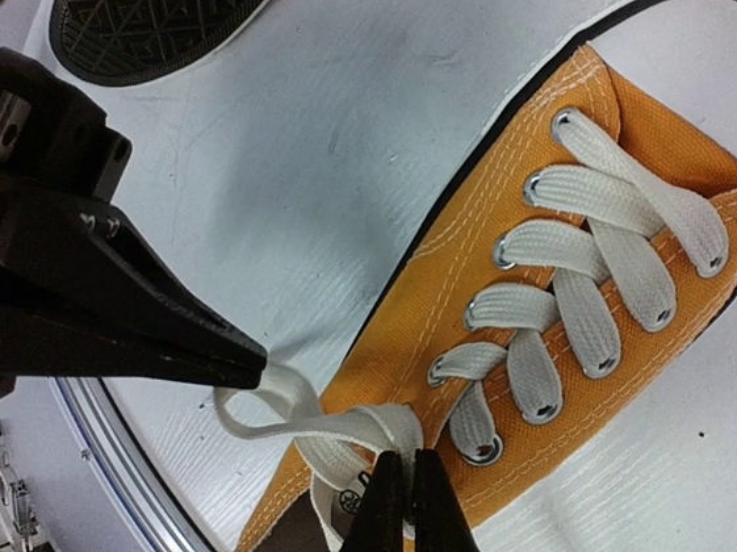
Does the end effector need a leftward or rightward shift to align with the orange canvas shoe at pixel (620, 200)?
My answer: right.
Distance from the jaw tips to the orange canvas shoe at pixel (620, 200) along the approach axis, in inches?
0.9 in or so.
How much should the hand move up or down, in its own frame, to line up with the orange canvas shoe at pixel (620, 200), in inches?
You'd move 2.1 in up.
